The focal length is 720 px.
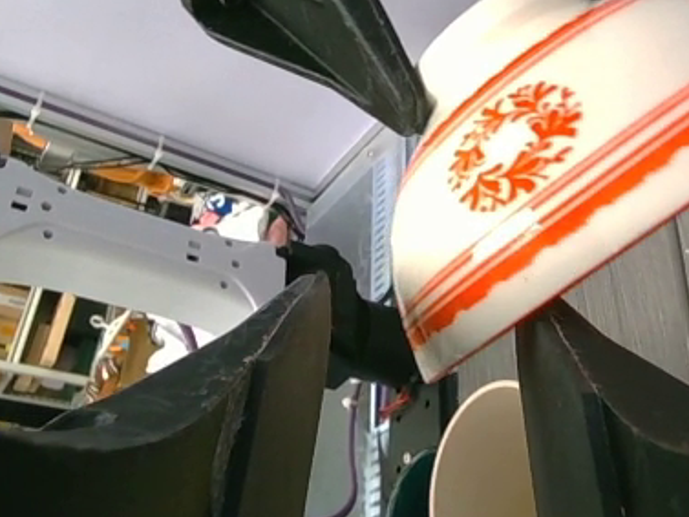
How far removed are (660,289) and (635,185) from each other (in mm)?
322

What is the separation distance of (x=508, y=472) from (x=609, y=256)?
0.827ft

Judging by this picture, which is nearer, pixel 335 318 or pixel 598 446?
pixel 598 446

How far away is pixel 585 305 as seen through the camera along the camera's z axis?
0.444 metres

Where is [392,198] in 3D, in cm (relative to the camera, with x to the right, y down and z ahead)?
(4.9, -6.2, 72.6)

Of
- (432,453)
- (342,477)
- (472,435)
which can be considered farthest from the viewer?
(342,477)

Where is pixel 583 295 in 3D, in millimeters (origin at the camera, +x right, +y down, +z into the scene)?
(154, 24, 448)

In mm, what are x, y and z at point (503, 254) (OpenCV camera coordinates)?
(26, -1, 114)

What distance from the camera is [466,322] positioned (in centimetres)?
12.2

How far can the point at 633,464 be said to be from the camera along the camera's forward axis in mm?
59

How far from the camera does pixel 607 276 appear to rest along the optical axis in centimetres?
43.4

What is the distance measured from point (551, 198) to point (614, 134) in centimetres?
1.4

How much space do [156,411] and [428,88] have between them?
0.102 m

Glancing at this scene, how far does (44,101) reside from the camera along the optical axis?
798 millimetres

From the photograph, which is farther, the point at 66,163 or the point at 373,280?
the point at 66,163

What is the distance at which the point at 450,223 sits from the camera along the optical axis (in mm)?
125

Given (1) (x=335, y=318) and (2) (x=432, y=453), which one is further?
(1) (x=335, y=318)

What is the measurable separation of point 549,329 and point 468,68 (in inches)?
2.51

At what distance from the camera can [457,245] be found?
0.400 ft

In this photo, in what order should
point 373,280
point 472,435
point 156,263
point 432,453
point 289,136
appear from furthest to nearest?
point 289,136 > point 373,280 > point 156,263 > point 432,453 > point 472,435

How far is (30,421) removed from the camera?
3527 mm

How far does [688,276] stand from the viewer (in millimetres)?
378

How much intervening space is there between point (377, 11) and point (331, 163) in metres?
0.731
